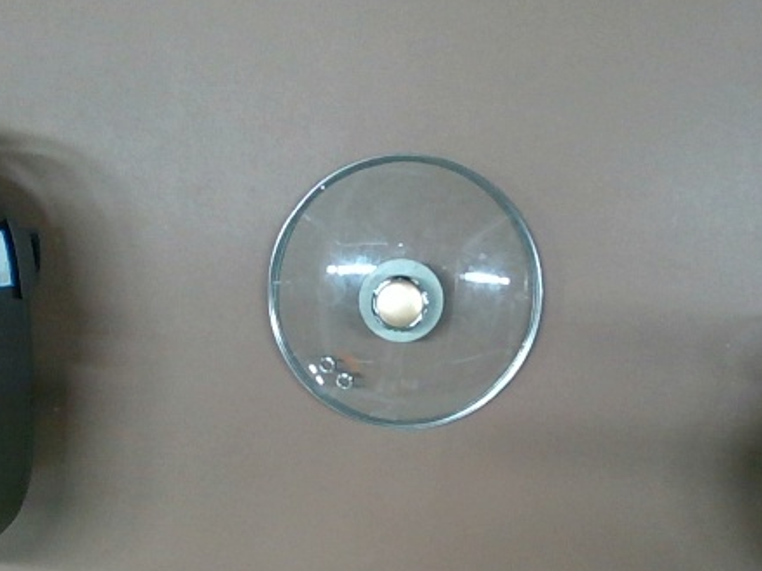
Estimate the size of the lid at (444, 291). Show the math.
Physical size ~ 23.9 cm
Opposite edges: (269, 291), (540, 291)
Apparent size = 540 - 269 = 271 px
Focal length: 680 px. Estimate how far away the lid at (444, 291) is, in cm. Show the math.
Distance = focal length * physical size / apparent size = 680 * 23.9 / 271 = 60.0 cm
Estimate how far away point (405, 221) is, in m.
0.584
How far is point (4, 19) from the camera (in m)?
0.570
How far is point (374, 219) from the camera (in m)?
0.585
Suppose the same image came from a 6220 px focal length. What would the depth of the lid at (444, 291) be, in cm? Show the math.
Distance = focal length * physical size / apparent size = 6220 * 23.9 / 271 = 548.6 cm
